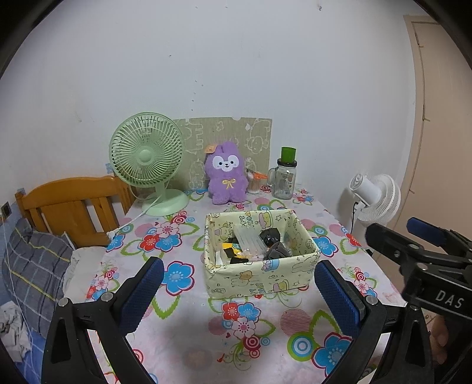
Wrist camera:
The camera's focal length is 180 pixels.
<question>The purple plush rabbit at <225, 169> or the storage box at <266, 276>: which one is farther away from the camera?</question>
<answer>the purple plush rabbit</answer>
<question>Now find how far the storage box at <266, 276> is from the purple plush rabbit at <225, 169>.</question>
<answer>around 409 millimeters</answer>
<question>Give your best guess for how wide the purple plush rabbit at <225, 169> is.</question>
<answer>around 128 millimeters</answer>
